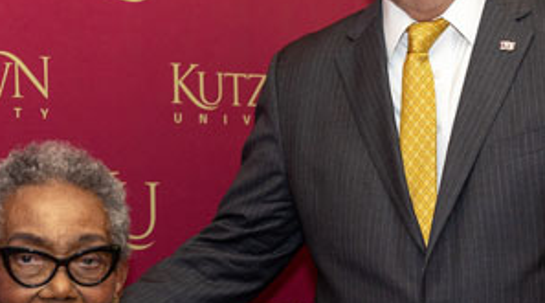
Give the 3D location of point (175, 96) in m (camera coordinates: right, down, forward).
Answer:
(-0.24, -0.13, 2.99)

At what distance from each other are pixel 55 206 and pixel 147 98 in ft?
3.29

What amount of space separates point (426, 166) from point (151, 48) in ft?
3.06

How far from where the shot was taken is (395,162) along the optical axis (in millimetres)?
2280

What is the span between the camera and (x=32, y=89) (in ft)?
9.21

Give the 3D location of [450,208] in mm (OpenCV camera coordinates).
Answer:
(319, 102, 2207)

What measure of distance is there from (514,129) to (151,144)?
1.03 meters

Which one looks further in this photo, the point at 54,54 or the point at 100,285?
the point at 54,54

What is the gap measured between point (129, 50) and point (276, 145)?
0.56m

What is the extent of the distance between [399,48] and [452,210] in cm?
38

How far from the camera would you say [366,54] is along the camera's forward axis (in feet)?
7.99

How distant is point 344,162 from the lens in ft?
7.76

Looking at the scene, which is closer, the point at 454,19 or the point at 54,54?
the point at 454,19

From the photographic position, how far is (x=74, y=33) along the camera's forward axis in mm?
2863

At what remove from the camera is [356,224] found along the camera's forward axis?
2308 millimetres

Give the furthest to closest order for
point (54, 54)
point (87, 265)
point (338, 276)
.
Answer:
point (54, 54) → point (338, 276) → point (87, 265)

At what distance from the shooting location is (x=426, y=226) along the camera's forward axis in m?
2.25

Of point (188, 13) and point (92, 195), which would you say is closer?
point (92, 195)

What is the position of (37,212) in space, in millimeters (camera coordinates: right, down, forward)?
(-380, 98, 1964)

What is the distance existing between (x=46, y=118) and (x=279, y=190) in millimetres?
622

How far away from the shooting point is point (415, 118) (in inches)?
91.0

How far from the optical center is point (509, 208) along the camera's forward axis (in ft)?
7.24

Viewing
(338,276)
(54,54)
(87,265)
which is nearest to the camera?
(87,265)
